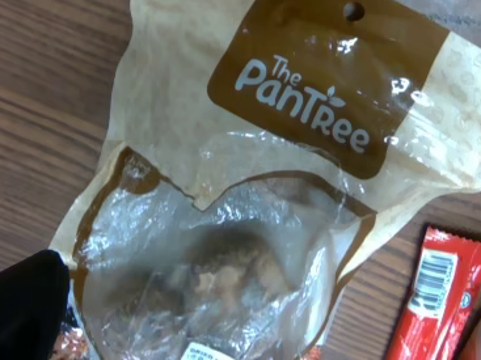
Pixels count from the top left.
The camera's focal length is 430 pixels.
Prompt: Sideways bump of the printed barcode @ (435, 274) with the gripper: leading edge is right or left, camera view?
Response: right

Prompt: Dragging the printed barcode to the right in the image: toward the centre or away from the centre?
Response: away from the centre

